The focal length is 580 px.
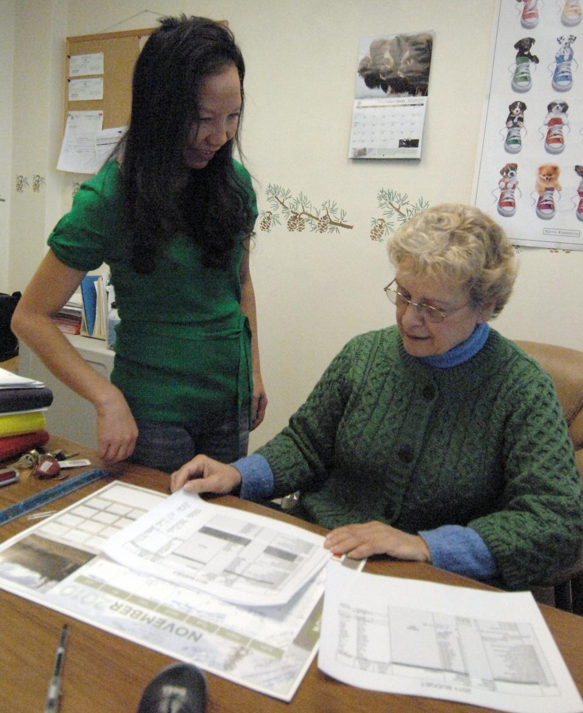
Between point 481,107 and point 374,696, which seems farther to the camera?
point 481,107

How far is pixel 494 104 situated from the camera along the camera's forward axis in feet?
6.08

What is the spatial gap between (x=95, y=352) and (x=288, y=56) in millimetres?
1368

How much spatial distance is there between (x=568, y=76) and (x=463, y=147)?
0.35m

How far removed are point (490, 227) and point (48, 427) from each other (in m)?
2.12

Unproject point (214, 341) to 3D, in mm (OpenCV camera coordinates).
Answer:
(-161, -32, 1197)

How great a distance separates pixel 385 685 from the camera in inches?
24.0

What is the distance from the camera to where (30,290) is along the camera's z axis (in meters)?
1.04

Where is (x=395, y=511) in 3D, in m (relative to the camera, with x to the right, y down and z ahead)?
(0.19, 0.29, 1.07)

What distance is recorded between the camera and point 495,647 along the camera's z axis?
673 mm

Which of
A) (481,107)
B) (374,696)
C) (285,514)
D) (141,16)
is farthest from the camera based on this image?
(141,16)

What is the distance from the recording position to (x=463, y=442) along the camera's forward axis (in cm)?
106

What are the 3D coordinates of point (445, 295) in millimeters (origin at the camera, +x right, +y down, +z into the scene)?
(277, -110, 1038)

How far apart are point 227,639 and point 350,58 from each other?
1.98m

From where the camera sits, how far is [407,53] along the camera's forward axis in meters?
1.94

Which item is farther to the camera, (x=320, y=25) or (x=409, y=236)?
(x=320, y=25)

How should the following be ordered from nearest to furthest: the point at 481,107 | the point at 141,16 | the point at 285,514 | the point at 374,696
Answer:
the point at 374,696, the point at 285,514, the point at 481,107, the point at 141,16

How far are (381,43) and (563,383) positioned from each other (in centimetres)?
130

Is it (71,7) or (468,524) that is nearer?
(468,524)

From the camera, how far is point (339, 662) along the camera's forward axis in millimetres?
628

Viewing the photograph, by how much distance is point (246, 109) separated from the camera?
2271 millimetres

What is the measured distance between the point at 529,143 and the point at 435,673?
1687 millimetres

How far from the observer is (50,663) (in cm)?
60
